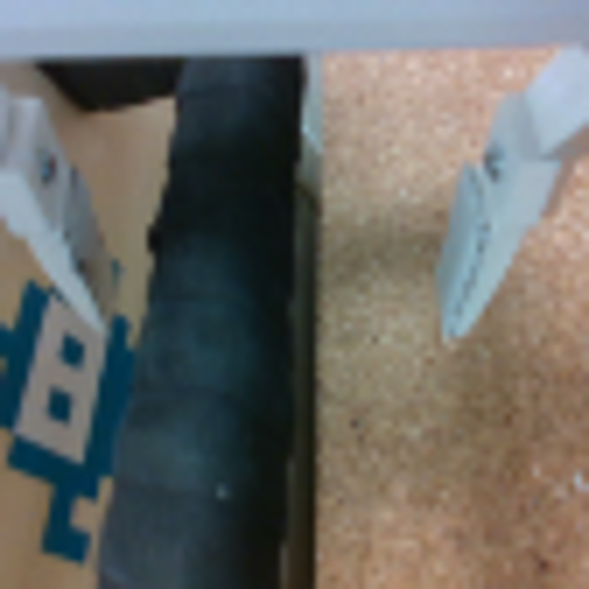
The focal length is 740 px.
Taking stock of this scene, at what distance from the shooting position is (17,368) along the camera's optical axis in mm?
193

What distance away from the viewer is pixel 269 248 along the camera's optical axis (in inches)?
6.05

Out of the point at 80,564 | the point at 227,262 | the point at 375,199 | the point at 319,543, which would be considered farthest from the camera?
the point at 375,199

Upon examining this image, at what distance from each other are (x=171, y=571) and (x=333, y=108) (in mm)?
317

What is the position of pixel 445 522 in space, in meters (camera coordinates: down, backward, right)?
(0.080, -0.261, 0.051)

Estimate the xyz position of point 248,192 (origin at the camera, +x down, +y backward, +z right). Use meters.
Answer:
(-0.022, -0.158, -0.011)

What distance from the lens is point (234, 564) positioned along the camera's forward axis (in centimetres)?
11.7

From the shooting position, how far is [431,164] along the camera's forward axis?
13.55 inches

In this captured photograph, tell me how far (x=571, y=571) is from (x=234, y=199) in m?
0.166

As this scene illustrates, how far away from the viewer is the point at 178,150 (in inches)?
6.56

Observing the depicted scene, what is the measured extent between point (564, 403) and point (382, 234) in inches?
4.52

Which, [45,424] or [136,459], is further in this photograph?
[45,424]

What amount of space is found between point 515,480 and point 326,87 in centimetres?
24.0

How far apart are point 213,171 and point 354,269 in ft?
0.594

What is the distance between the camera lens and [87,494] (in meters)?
0.205

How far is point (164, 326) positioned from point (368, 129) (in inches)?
10.15

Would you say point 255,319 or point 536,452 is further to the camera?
point 536,452

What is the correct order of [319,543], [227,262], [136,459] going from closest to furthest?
[136,459] < [227,262] < [319,543]

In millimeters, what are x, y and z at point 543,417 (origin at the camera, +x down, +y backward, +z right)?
(43, -263, 86)

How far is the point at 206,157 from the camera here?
0.162 meters

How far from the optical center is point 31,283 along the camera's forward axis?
20.4 cm

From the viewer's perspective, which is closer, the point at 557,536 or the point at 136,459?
the point at 136,459

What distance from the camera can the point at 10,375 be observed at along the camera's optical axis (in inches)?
7.51
